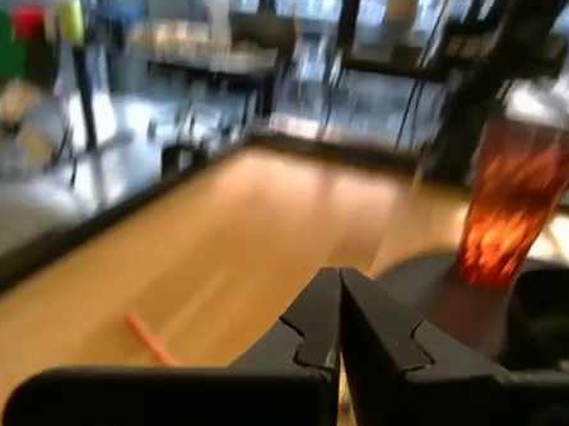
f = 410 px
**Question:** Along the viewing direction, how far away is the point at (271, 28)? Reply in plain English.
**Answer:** Roughly 211.5 centimeters from the viewpoint.

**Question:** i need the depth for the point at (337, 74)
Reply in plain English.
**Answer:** About 100.1 centimeters.

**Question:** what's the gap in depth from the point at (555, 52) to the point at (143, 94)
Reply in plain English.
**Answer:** That's about 316.3 centimeters.

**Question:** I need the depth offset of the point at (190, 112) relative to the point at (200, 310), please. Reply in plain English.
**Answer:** Around 285.3 centimeters deeper.

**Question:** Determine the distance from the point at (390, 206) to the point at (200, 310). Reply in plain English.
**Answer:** Estimated: 33.3 centimeters.

